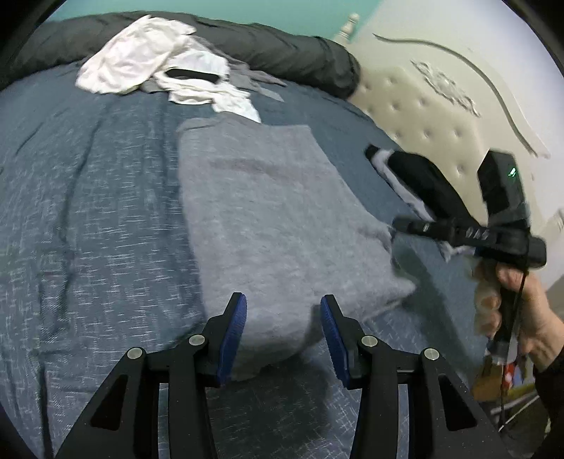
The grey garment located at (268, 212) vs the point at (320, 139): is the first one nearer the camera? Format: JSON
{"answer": true}
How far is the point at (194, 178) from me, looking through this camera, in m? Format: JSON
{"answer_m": 0.19}
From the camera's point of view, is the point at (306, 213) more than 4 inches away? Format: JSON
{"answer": true}
